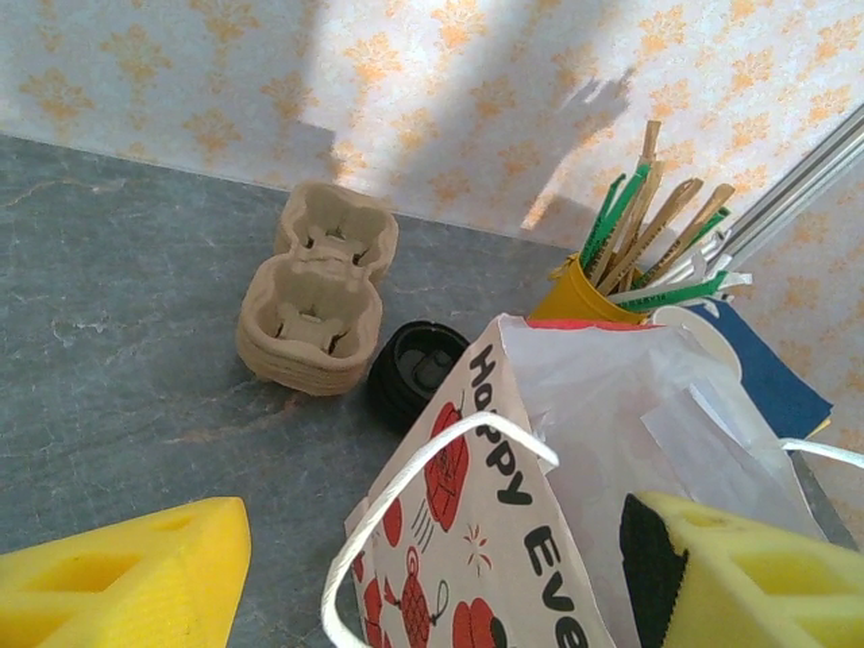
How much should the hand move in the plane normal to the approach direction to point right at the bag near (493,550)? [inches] Right by 0.9 in, then down by 3.6 in
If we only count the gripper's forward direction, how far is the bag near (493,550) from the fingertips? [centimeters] Roughly 7.3 cm
